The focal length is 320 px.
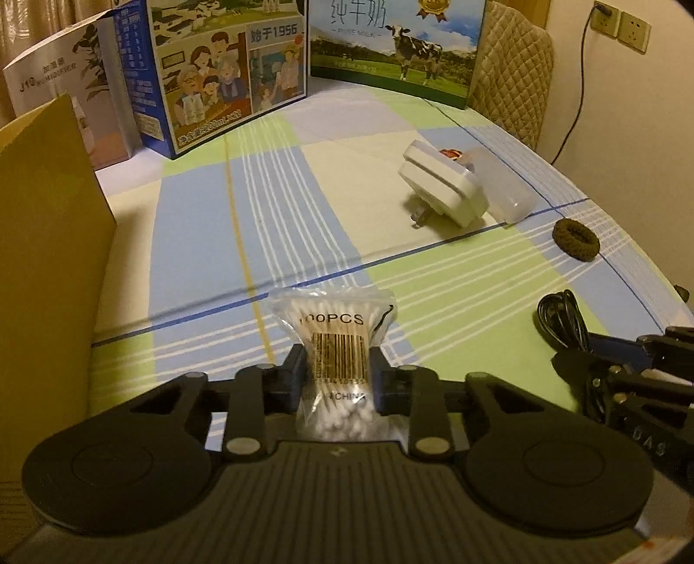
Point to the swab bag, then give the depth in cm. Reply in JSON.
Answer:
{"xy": [336, 347], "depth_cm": 14.5}

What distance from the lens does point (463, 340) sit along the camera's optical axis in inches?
7.20

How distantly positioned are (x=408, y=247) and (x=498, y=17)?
2.206ft

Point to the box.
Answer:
(47, 242)

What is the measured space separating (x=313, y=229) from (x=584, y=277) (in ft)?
0.760

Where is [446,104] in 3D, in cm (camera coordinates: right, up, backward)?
(16.6, 26.3, -43.3)

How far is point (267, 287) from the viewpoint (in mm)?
203

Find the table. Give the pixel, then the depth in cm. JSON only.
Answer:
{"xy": [277, 208], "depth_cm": 25.4}

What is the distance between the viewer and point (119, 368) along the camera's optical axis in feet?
0.520

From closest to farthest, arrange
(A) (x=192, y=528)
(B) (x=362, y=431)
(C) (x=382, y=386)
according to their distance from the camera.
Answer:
(A) (x=192, y=528) → (C) (x=382, y=386) → (B) (x=362, y=431)

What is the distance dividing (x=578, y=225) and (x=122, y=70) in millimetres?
500

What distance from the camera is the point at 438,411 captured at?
0.073 meters

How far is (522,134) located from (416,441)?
3.021ft

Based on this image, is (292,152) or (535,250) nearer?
(535,250)

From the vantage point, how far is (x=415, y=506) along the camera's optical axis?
0.143 feet

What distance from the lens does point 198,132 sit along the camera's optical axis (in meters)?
0.313

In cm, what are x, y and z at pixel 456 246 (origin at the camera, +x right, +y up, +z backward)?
(8.9, 2.1, -23.4)

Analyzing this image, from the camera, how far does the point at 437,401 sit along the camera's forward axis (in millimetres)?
78

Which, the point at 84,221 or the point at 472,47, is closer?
the point at 84,221

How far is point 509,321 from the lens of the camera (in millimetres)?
192
